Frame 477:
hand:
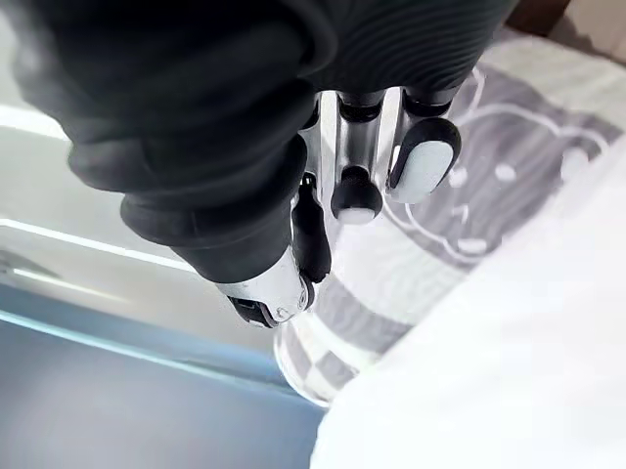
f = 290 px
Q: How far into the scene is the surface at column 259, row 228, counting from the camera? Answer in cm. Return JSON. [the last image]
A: {"value_cm": 6.4}
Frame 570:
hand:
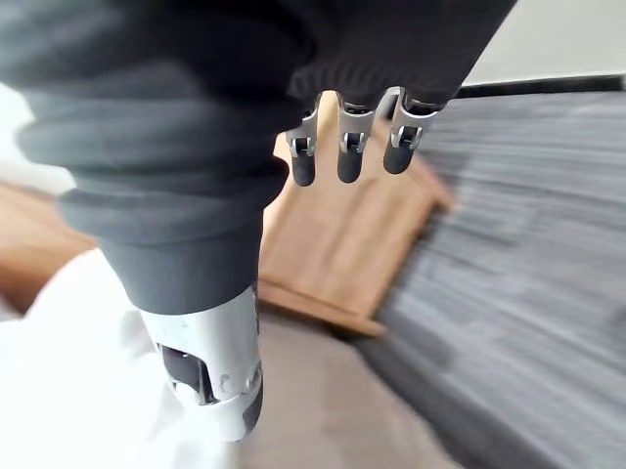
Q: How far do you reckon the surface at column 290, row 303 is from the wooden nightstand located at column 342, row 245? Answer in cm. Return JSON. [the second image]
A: {"value_cm": 17.0}
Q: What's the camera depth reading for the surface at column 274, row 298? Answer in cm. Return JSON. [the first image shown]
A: {"value_cm": 8.7}
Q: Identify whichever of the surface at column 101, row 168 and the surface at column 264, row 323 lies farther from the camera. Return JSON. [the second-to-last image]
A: {"value": "surface at column 264, row 323"}
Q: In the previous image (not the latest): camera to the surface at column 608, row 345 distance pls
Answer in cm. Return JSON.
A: {"value_cm": 16.4}
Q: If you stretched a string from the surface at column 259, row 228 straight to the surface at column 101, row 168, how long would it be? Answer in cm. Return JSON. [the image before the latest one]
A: {"value_cm": 3.0}
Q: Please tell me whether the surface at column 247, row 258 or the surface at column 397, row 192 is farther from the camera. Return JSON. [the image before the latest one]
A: {"value": "surface at column 397, row 192"}
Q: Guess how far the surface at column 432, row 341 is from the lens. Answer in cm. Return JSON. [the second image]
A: {"value_cm": 62.1}
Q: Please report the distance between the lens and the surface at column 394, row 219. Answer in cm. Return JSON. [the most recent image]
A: {"value_cm": 69.8}
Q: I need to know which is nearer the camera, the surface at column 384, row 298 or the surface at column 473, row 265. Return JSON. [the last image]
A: {"value": "surface at column 473, row 265"}
